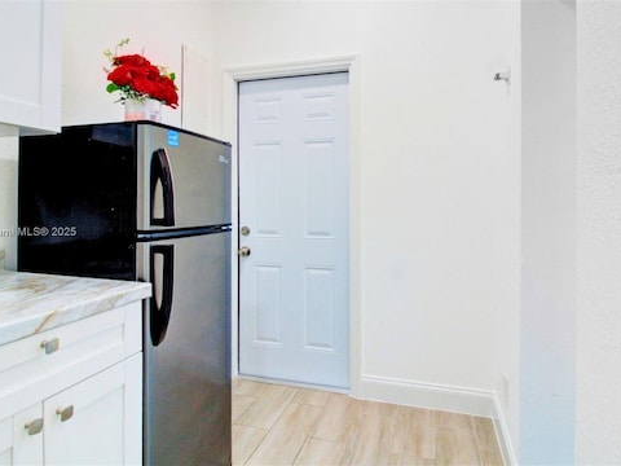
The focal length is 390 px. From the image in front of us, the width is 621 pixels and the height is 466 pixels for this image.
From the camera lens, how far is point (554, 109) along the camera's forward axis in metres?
1.46

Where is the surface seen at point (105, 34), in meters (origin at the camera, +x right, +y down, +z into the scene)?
(-1.00, -0.97, 1.94)

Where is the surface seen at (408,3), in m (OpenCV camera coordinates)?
(0.60, -1.41, 2.37)

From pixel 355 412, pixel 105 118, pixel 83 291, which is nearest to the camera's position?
pixel 83 291

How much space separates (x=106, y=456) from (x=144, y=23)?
2104 millimetres

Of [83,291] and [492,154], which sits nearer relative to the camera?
[83,291]

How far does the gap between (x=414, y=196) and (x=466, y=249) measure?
1.46 ft

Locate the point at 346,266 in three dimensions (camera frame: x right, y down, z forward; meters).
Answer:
(0.24, 0.22, 2.59)

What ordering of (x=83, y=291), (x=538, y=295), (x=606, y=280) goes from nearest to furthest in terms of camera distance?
(x=606, y=280), (x=83, y=291), (x=538, y=295)

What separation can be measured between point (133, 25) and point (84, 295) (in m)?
1.65

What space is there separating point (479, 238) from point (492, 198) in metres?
0.25

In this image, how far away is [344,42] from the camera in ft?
8.24

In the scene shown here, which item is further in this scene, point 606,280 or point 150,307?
point 150,307

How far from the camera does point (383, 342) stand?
2484 millimetres

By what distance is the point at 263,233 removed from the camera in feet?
9.11

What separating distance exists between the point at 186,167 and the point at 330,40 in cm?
157

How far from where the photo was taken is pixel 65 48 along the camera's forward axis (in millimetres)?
1744

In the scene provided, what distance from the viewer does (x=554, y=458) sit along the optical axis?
4.91 ft

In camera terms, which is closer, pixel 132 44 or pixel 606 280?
pixel 606 280

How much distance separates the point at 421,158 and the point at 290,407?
1732 mm

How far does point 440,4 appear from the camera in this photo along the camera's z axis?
232cm

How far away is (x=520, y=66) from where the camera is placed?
4.88 feet

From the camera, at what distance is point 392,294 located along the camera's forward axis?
2459 mm
